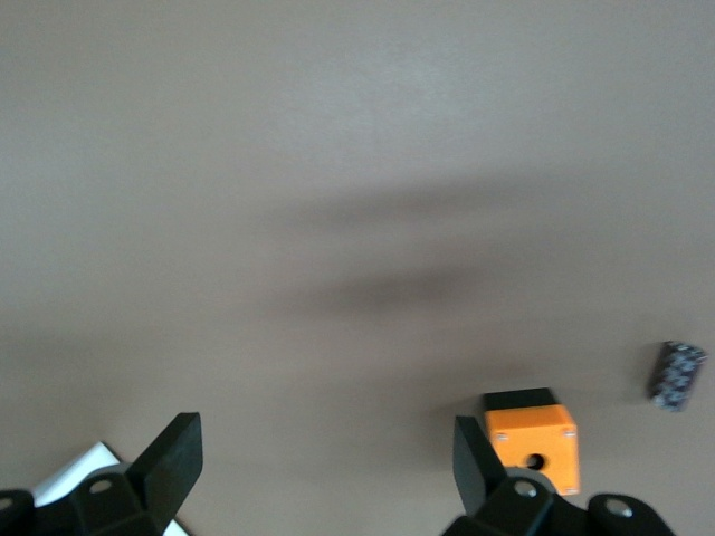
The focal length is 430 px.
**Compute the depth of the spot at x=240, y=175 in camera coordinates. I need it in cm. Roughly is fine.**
roughly 41 cm

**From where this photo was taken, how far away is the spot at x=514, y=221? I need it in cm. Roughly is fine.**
roughly 40 cm

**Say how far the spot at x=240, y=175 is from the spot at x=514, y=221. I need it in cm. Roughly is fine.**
roughly 26 cm

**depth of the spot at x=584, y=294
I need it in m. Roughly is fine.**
roughly 0.41 m

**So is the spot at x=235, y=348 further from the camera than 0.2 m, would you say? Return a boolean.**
true

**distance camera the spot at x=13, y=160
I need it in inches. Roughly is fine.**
roughly 17 in

